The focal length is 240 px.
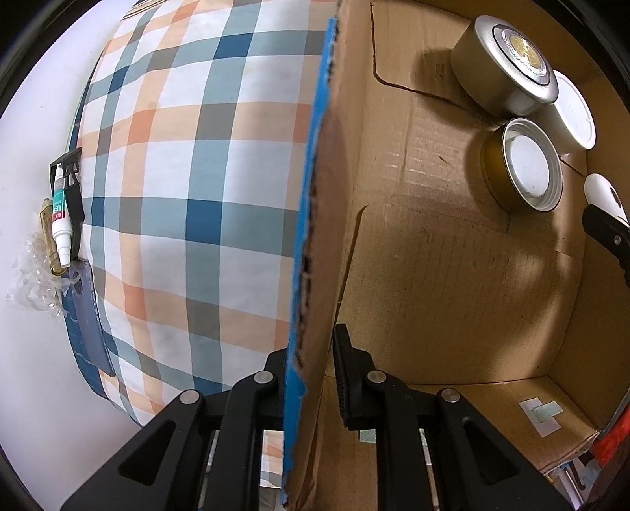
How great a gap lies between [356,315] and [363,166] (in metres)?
0.09

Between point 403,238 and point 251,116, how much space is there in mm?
126

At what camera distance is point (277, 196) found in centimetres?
14.4

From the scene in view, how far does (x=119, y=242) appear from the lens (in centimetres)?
15.8

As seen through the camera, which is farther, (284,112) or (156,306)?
(156,306)

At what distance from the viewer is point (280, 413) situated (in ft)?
0.21

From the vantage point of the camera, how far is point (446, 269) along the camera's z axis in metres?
0.14

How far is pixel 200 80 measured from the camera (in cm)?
12.7

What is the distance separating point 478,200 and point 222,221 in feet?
0.56

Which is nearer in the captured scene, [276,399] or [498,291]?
[276,399]

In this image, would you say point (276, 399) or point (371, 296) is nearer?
point (276, 399)

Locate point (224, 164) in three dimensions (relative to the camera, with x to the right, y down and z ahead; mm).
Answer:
(-61, -67, 141)

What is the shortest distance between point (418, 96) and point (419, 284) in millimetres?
127

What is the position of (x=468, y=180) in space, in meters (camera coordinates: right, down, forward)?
(0.100, -0.057, 0.131)

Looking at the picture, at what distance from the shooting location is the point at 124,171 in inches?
5.68

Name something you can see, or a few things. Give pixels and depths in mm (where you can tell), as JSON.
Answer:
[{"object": "lid", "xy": [528, 165]}, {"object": "plaid sheet", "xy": [177, 177], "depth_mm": 144}, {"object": "white glue tube", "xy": [61, 212]}, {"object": "tin", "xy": [508, 66]}, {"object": "white case", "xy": [604, 196]}, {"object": "tub", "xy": [570, 114]}]

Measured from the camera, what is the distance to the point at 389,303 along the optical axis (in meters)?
0.15

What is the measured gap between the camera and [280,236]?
148 mm
